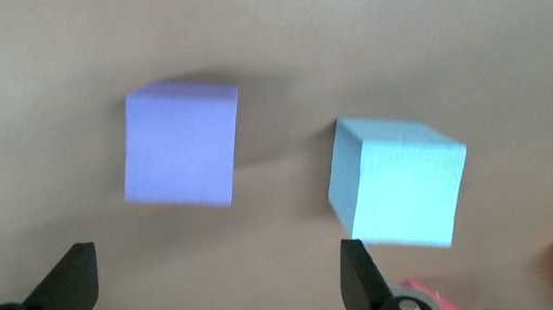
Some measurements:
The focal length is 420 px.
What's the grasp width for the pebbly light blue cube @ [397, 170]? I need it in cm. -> Best guess: 7.9cm.
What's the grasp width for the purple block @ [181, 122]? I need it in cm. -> Best guess: 5.9cm.
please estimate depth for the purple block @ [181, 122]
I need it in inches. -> The depth is 8.9in.
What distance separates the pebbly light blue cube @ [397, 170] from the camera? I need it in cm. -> I'd estimate 23.2cm.
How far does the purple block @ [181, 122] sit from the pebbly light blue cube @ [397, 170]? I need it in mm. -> Roughly 124mm in a straight line.
